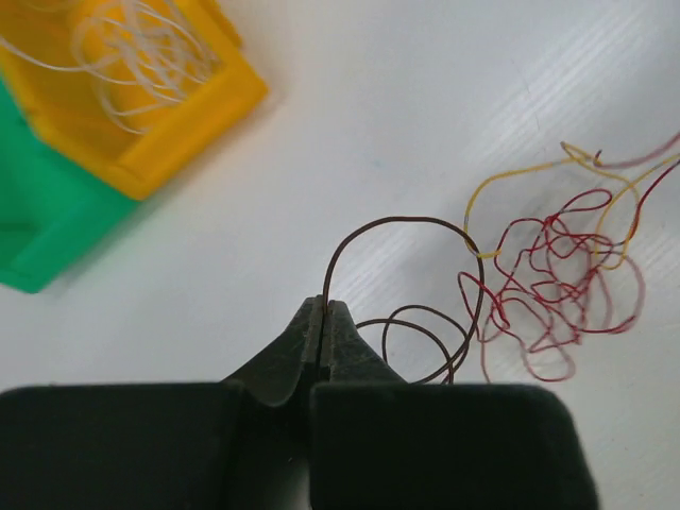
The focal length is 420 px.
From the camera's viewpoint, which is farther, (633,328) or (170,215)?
(170,215)

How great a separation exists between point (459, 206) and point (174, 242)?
0.742 feet

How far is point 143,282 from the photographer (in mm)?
350

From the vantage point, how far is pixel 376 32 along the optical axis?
0.290 metres

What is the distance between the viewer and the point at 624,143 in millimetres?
250

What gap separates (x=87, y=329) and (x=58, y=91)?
0.200 m

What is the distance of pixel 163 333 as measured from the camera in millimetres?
347

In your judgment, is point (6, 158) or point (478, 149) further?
point (6, 158)

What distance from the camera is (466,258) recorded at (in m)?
0.278

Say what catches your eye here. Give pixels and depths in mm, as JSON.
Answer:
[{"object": "yellow bin", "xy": [182, 118], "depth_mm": 269}, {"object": "green bin", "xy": [43, 213], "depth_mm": 344}]

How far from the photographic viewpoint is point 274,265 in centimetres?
31.7

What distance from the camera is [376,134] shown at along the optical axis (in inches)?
11.50

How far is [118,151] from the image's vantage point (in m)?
0.293

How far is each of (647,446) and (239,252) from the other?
0.301 meters

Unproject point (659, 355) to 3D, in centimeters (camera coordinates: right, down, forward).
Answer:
(19.1, 5.7, 24.8)

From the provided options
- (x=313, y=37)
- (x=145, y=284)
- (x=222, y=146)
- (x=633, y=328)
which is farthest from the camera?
(x=145, y=284)

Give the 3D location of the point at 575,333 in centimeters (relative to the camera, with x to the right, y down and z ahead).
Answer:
(14.7, 4.6, 26.1)

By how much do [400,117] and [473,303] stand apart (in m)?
0.137
